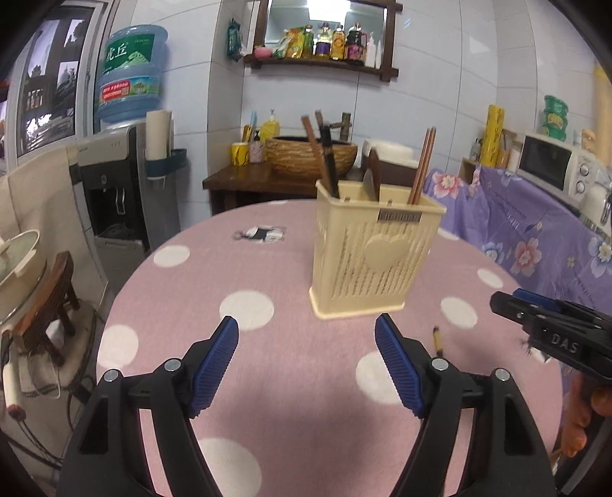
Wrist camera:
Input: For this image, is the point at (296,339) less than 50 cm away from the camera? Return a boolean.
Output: True
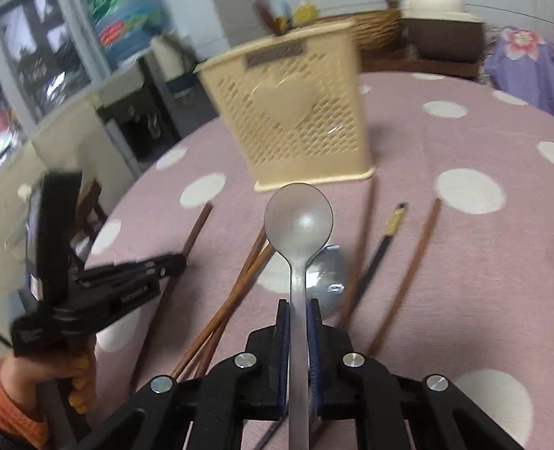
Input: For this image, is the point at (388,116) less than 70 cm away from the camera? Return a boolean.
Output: True
